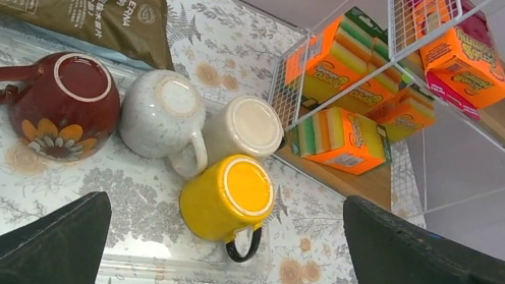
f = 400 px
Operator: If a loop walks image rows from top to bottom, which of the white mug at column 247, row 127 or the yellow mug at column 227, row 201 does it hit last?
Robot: the yellow mug
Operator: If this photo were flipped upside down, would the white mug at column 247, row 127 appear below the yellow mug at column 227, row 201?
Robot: yes
